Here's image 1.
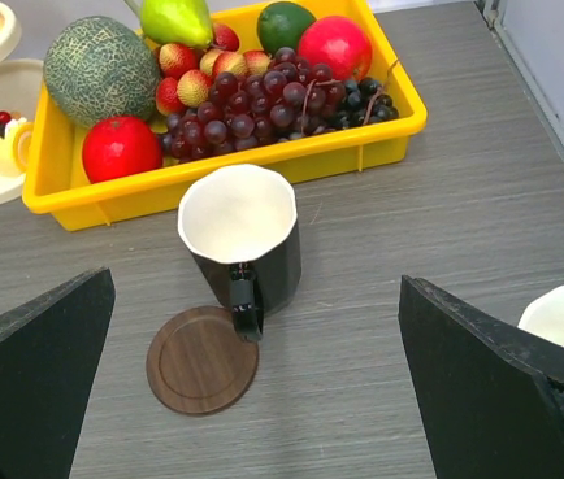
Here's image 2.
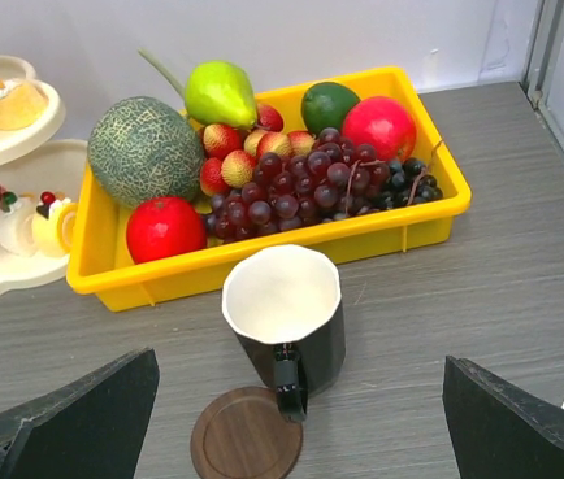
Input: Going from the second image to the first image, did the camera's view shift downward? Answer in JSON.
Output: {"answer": "yes"}
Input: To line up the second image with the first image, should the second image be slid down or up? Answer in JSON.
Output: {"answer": "up"}
